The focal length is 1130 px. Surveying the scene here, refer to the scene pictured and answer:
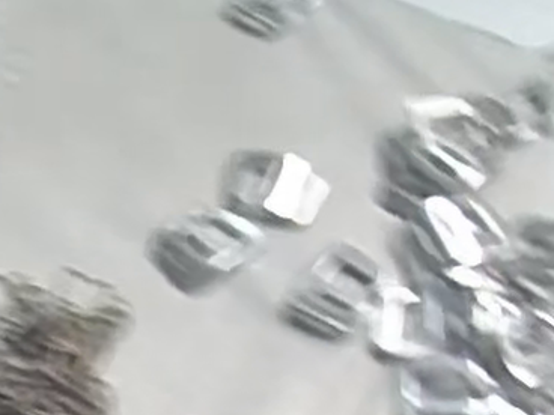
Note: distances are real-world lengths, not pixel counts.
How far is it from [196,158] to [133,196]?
1.38 inches

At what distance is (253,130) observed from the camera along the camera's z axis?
548 mm

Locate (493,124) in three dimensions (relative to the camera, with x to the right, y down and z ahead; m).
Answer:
(0.104, -0.040, 0.544)

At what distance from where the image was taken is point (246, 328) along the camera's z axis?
0.481 meters

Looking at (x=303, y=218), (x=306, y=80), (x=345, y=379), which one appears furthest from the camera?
(x=306, y=80)

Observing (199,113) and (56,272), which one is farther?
(199,113)

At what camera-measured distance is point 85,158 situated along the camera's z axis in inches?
21.43

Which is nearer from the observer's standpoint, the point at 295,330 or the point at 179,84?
the point at 295,330

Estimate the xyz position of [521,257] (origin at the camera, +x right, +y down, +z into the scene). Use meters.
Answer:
(0.108, 0.022, 0.494)

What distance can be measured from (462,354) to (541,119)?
0.144m

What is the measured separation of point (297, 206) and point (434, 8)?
152 millimetres

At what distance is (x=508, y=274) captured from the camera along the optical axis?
48.9cm

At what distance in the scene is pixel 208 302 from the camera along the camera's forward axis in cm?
49.1

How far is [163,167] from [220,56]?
76 millimetres

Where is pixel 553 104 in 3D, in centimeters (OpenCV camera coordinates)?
(13.5, -5.0, 55.3)

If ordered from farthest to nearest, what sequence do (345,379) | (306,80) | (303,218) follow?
(306,80), (303,218), (345,379)

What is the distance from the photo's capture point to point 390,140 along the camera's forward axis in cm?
54.0

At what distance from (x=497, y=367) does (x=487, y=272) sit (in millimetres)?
52

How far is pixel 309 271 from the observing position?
0.497 meters

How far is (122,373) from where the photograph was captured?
0.470 m

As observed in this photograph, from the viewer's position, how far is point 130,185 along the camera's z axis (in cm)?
53.2

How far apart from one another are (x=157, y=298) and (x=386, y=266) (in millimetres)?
101

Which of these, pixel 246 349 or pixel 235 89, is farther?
pixel 235 89
